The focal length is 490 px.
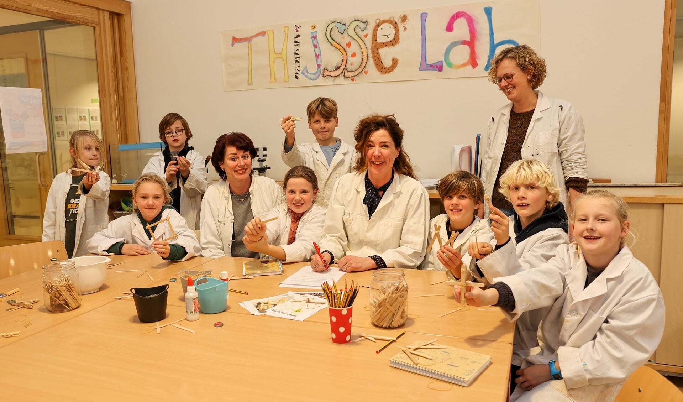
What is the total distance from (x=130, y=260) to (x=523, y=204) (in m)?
1.93

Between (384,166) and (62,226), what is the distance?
2.52m

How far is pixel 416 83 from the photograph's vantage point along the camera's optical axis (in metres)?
3.89

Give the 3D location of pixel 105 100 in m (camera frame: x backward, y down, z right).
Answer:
(-4.66, -0.97, -2.26)

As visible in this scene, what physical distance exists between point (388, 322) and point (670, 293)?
2084mm

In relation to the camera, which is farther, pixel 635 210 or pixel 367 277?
pixel 635 210

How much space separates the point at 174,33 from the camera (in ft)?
15.3

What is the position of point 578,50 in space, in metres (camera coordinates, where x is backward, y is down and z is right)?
(-3.42, -1.06, 1.67)

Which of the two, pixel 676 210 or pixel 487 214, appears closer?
pixel 676 210

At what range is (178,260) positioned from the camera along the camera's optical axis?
8.04 feet

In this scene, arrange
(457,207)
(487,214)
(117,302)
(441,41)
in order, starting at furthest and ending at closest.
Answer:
(441,41) > (487,214) > (457,207) > (117,302)

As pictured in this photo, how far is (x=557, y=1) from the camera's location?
3.44 m

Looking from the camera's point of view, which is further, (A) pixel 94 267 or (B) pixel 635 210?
(B) pixel 635 210

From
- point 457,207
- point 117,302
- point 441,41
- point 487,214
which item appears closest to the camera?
point 117,302

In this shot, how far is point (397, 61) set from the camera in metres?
3.90

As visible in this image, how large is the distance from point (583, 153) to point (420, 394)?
2204 mm

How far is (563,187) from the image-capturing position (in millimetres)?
2916

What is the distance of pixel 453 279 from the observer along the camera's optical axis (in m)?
1.92

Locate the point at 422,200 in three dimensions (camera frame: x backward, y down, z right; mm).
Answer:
(-2494, -4, 416)

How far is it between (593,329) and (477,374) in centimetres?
59

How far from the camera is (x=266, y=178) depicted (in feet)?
9.99

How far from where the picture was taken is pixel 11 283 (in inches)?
84.1

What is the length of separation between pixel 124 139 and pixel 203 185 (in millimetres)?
1683
